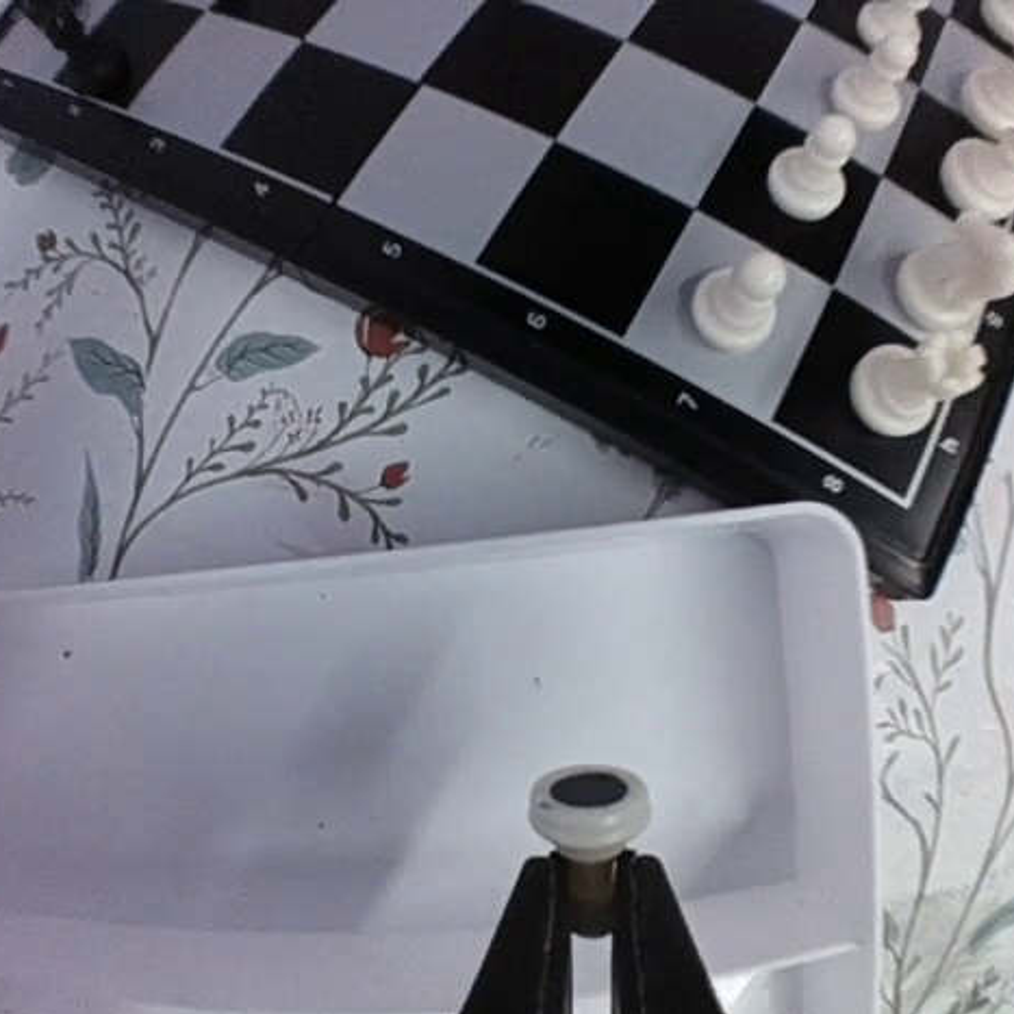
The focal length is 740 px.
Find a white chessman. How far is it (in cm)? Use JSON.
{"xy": [902, 385], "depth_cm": 12.8}
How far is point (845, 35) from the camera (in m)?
0.143
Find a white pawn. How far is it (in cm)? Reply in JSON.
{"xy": [737, 298], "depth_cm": 12.6}
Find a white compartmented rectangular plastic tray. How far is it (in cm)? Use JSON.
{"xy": [211, 804], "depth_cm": 13.4}
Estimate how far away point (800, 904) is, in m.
0.131
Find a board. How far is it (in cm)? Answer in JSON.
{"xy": [520, 174], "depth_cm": 13.5}
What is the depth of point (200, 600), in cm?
13.8
